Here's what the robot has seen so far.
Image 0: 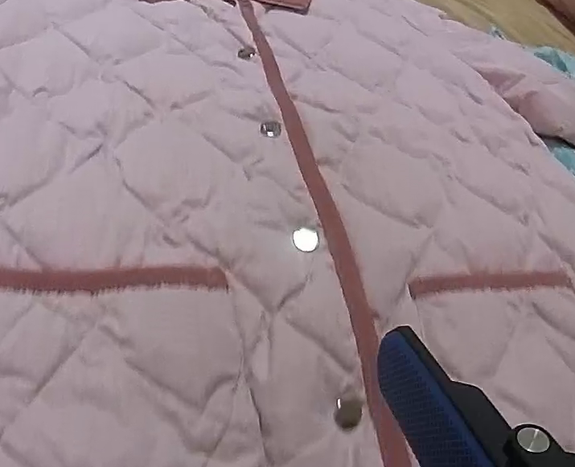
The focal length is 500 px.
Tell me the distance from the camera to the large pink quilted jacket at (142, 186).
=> 0.260 m
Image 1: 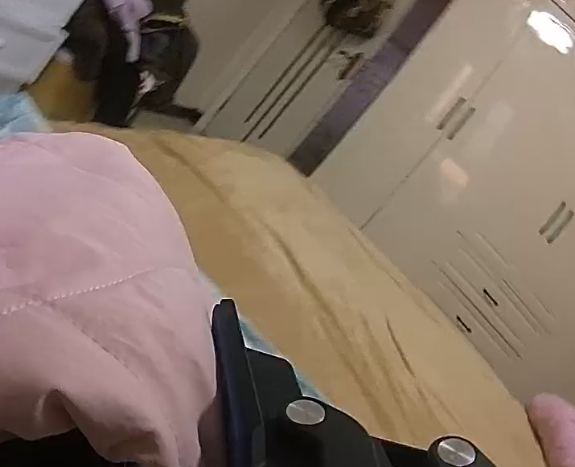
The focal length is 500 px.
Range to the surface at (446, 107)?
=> 2.513 m
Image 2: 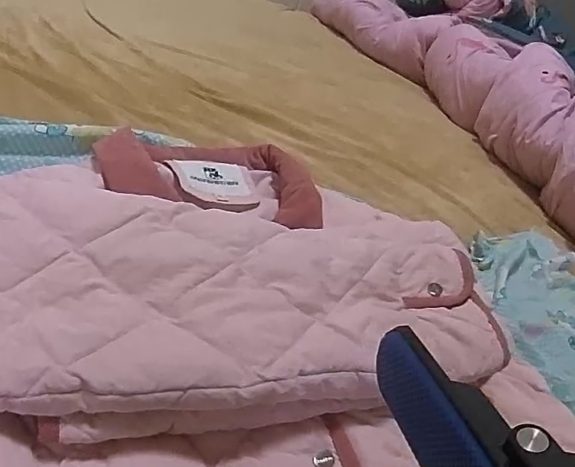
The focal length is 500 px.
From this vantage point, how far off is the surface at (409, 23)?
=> 1.393 m
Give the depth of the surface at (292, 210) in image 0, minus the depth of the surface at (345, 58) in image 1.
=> -2.560 m
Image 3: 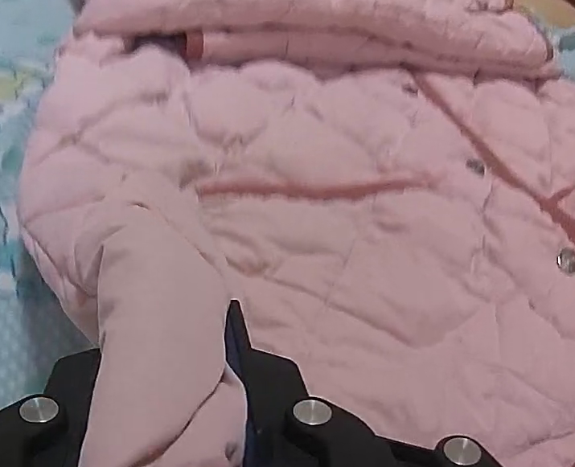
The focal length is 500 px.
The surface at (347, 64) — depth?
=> 0.382 m
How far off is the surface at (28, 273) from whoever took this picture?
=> 0.211 m
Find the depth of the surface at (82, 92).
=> 0.262 m
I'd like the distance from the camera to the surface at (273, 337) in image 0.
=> 0.222 m
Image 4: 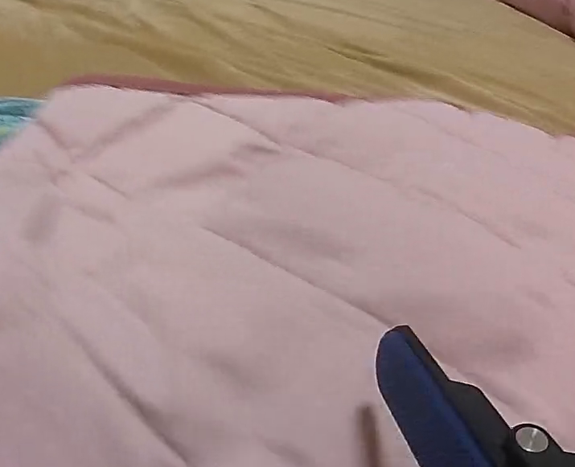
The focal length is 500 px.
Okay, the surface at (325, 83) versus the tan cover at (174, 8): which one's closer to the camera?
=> the surface at (325, 83)
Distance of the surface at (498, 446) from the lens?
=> 0.078 m
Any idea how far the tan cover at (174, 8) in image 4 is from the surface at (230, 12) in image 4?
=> 0.077 m
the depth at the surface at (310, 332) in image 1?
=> 0.725 m
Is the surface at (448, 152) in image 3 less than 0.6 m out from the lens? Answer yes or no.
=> yes
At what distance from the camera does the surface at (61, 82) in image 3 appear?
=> 0.268 m
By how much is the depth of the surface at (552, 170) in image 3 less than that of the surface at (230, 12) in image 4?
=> 0.290 m
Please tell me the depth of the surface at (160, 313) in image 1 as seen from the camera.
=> 0.087 m
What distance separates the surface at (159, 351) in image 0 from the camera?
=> 0.198 m
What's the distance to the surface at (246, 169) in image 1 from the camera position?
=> 1.211 m
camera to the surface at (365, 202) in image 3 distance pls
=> 0.255 m
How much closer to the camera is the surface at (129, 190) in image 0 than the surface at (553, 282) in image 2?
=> 0.423 m
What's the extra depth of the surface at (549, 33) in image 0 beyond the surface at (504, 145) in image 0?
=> 0.381 m
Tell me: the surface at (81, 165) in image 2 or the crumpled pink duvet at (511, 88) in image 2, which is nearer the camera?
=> the surface at (81, 165) in image 2
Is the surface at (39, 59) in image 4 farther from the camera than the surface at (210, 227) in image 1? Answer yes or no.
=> no
